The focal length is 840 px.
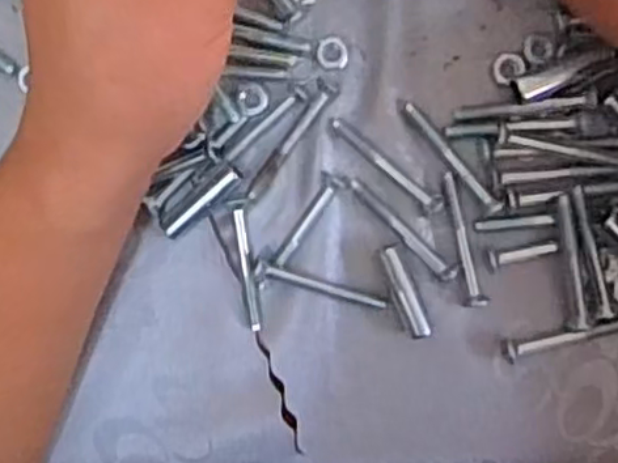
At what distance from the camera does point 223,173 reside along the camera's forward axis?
0.340 metres

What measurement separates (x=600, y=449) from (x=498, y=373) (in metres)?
0.054

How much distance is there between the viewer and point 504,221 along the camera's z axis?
348 mm

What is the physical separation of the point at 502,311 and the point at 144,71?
18.2 cm

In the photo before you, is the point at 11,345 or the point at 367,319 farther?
the point at 367,319

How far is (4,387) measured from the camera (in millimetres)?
289

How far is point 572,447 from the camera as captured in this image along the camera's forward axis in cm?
35.6

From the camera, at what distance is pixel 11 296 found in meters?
0.275

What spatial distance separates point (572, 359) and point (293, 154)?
0.470 feet

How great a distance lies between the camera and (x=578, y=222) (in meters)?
0.339

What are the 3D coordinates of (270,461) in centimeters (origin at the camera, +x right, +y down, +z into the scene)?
(-1.6, 9.7, 35.5)

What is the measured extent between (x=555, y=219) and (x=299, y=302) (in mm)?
109

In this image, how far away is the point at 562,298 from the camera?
0.349m

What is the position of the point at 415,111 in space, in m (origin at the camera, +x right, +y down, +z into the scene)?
(0.043, -0.049, 0.346)

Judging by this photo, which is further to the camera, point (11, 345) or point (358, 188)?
point (358, 188)

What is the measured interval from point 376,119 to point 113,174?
12.5 centimetres

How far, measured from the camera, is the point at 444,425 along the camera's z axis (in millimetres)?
359

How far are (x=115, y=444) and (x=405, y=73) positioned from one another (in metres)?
0.197

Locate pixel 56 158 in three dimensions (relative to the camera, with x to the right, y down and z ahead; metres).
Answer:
(-0.079, -0.023, 0.263)

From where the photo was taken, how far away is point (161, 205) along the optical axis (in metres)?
0.344
